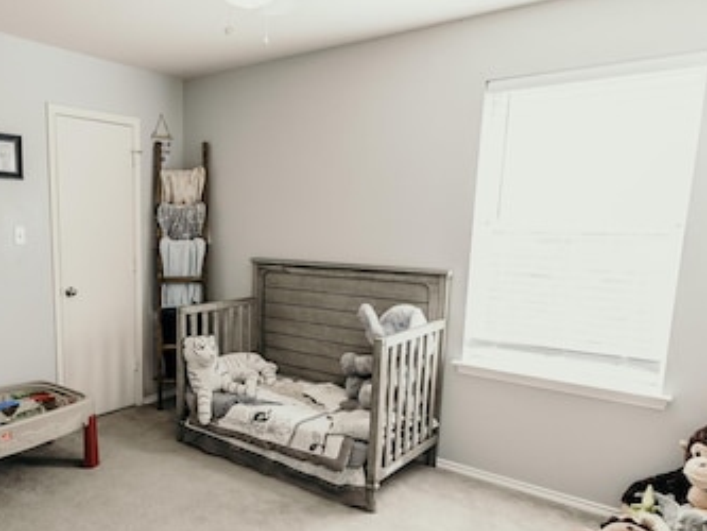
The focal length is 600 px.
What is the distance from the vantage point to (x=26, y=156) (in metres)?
3.31

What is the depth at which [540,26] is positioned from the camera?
10.4ft

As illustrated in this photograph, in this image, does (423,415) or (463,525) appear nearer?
(463,525)

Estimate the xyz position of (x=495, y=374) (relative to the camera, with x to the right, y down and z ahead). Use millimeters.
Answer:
(702, 577, 3312)

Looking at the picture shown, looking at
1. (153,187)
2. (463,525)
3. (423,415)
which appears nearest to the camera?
(463,525)

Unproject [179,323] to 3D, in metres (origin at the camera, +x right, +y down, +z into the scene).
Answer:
(-1.03, 0.34, 3.41)

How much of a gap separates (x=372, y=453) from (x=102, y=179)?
8.08ft

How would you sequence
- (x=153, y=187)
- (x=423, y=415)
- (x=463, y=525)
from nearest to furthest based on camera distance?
(x=463, y=525)
(x=423, y=415)
(x=153, y=187)

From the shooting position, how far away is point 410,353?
311 cm

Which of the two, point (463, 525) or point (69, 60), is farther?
point (69, 60)

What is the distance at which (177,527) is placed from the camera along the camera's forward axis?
8.26ft

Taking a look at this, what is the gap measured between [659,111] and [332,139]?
5.29 ft

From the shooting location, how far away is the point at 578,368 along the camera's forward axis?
3.21 m

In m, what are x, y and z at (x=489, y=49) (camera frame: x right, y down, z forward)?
(0.62, -1.05, 3.29)

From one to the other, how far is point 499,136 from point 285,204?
1337 mm

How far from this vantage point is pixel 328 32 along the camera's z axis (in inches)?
135

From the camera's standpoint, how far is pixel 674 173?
2997mm

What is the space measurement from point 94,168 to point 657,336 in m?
3.23

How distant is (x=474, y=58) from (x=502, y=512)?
2233 mm

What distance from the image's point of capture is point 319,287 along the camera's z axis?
3833 millimetres

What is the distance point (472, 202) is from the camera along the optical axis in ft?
11.0

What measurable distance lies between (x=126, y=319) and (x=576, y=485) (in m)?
2.89

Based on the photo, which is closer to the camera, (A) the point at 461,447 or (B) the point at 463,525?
(B) the point at 463,525
